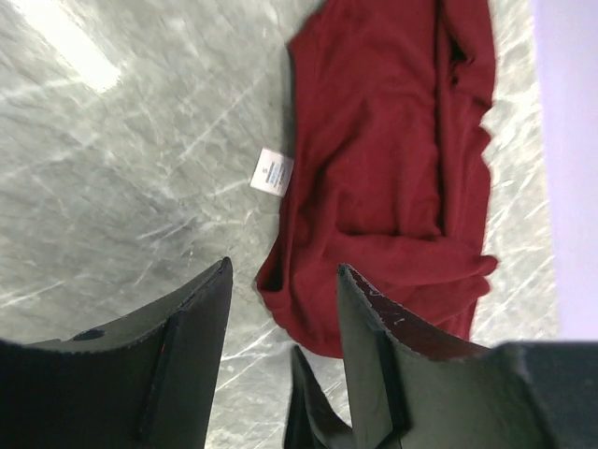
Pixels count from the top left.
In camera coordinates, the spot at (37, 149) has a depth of 19.5 cm.
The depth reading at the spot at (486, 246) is 51.5 cm.
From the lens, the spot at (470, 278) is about 43.1 cm away.
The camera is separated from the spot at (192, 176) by 24.7 cm.
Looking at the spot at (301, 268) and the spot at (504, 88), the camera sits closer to the spot at (301, 268).
